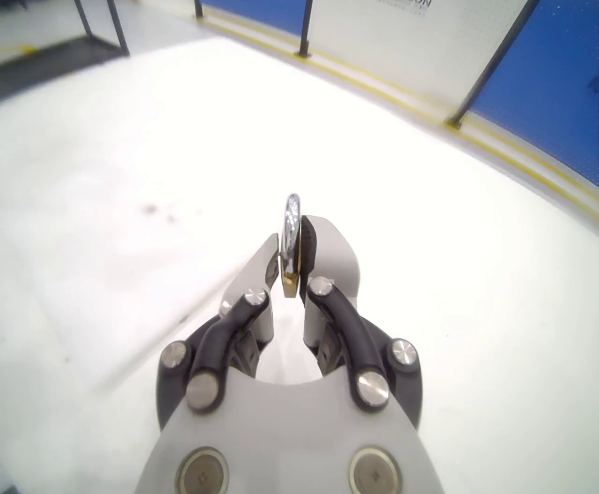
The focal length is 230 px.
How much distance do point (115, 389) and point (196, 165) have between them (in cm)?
23.5

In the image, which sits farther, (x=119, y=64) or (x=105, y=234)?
(x=119, y=64)

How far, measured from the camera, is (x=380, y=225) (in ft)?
0.871

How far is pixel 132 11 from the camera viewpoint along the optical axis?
7.271 feet

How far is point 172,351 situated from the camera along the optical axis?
7.0cm

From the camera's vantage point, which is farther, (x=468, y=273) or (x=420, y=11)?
(x=420, y=11)

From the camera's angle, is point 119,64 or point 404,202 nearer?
point 404,202

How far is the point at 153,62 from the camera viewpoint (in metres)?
0.406

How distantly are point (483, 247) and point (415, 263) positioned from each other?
3.98 inches

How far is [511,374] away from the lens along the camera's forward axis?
0.191 m

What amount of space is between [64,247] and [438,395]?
0.355 meters

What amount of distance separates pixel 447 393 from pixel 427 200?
8.67 inches

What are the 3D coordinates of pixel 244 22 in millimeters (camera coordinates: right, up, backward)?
(-550, 2189, -2164)

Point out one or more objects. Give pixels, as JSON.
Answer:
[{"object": "small padlock", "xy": [290, 275]}]

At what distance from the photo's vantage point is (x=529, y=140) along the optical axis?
4.863 feet

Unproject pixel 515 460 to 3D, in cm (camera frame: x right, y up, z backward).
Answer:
(17.5, -18.1, -15.4)

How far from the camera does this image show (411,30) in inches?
58.86

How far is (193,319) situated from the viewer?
0.180 m
